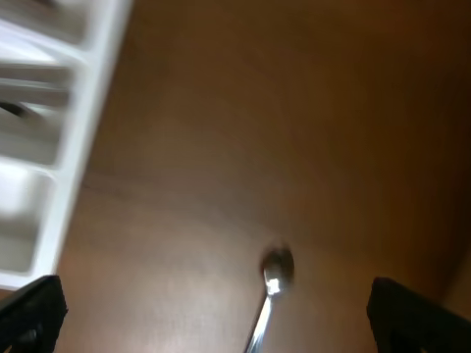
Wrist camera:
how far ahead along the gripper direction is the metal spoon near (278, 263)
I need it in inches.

10.2

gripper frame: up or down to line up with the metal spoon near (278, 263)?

down

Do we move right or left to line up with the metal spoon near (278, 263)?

right

